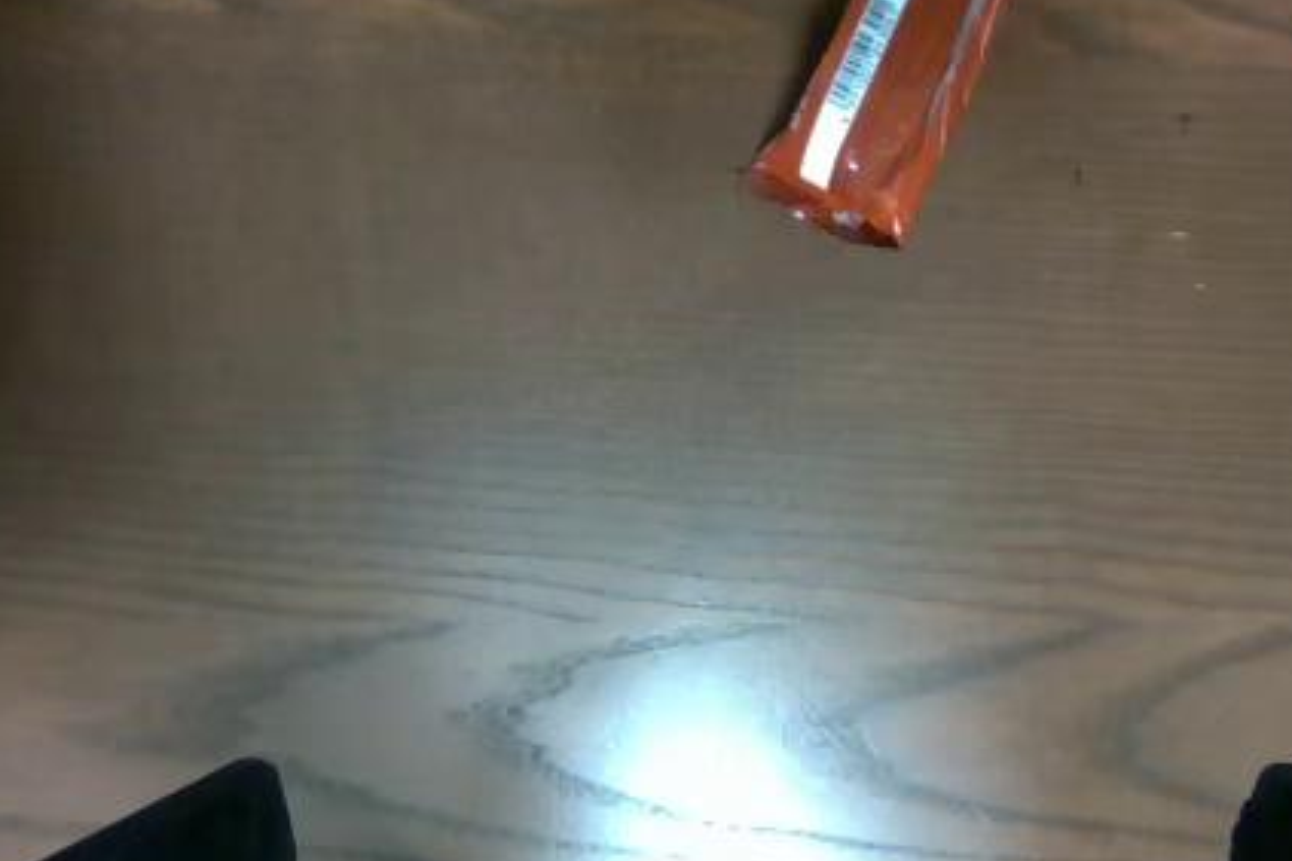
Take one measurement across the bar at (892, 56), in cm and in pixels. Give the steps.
Real size ≈ 4.1 cm
Edge pixels: (836, 31), (969, 92)
Size in pixels = √((969 - 836)² + (92 - 31)²) = 146 px
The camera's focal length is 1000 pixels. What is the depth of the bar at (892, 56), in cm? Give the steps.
Distance = focal length · real size / size in pixels = 1000 · 4.1 / 146 = 28.1 cm
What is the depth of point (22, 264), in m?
0.292
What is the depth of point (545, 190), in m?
0.299
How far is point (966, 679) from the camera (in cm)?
33.3
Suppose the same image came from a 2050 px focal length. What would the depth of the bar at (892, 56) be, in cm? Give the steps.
Distance = focal length · real size / size in pixels = 2050 · 4.1 / 146 = 57.6 cm
